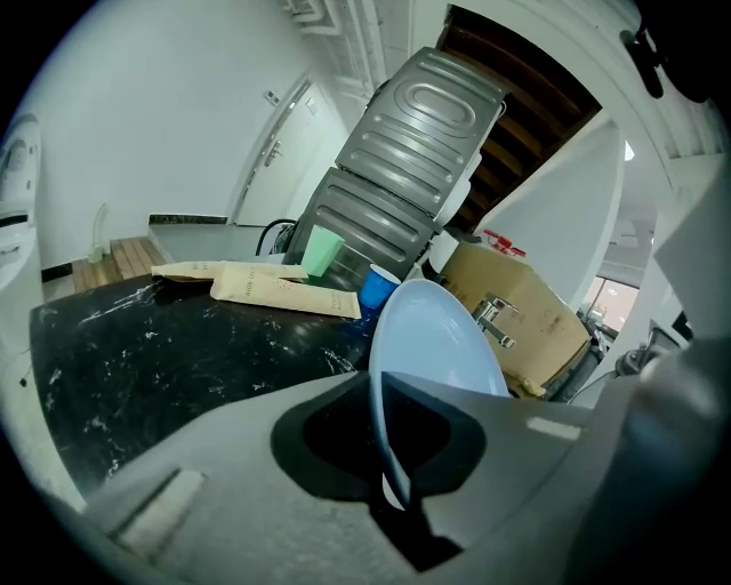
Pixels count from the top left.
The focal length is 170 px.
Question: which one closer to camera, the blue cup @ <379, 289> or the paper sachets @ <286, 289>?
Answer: The paper sachets

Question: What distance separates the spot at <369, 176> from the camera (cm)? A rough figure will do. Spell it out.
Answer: Fifty-nine centimetres

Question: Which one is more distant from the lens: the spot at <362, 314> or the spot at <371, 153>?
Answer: The spot at <371, 153>

